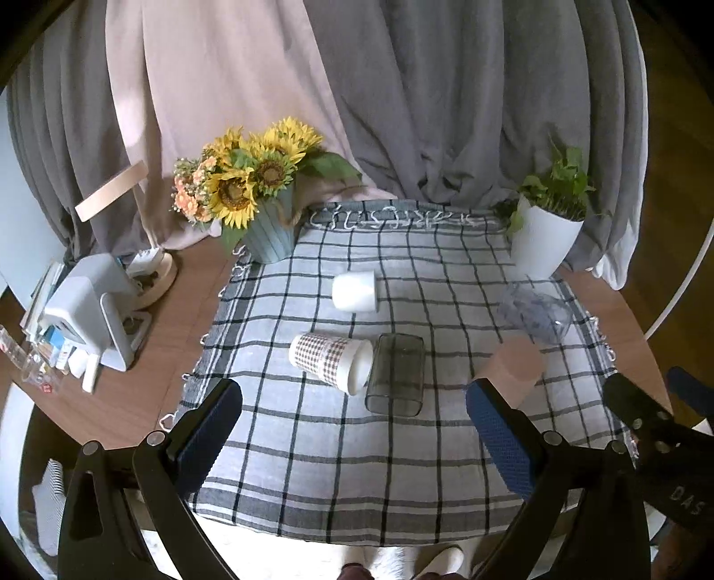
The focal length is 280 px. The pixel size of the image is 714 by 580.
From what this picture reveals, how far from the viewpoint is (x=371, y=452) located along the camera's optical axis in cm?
29.6

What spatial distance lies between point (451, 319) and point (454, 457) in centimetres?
22.0

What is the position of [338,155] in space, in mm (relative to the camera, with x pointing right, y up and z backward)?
(-30, 299, -497)

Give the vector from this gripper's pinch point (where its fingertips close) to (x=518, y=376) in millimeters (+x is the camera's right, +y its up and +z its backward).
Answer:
(167, -40, -105)

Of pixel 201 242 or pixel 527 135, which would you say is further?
pixel 201 242

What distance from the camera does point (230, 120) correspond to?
426 millimetres

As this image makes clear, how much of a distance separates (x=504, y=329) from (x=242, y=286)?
0.485m

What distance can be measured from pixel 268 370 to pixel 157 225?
0.572m

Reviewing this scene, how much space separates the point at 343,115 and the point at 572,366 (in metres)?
0.663

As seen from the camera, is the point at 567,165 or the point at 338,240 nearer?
the point at 567,165

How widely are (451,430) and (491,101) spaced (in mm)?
537

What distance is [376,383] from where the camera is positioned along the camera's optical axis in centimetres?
36.1

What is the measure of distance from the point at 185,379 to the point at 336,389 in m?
0.252

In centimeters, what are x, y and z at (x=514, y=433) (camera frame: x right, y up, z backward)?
(4.9, -4.0, -6.7)

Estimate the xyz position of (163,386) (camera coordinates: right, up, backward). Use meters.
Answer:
(-0.322, -0.140, -0.368)

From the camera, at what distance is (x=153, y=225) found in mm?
586

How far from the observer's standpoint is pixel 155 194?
0.555 metres

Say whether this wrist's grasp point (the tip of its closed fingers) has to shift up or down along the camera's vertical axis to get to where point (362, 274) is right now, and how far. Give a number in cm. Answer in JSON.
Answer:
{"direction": "up", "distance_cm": 7.8}

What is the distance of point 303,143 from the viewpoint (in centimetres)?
41.2

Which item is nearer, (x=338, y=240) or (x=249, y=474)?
(x=249, y=474)

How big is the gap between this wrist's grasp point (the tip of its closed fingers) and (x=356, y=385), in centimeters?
22.2

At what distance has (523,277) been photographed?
1.581 feet

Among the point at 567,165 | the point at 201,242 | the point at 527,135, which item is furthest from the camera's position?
the point at 201,242

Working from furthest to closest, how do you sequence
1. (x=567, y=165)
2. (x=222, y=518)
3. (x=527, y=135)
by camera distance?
(x=527, y=135), (x=567, y=165), (x=222, y=518)

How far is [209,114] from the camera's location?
399mm

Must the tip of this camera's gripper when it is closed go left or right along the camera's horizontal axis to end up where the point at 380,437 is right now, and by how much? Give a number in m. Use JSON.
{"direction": "right", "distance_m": 0.033}

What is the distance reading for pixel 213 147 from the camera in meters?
0.350
